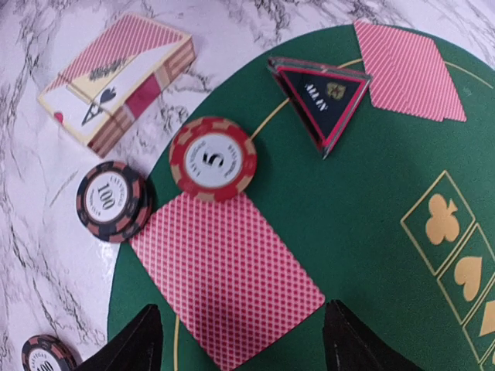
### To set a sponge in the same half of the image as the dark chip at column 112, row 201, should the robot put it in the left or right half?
left

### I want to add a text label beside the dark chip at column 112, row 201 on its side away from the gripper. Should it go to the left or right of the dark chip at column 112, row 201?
left

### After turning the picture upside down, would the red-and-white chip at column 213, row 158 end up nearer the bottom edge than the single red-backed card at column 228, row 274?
yes

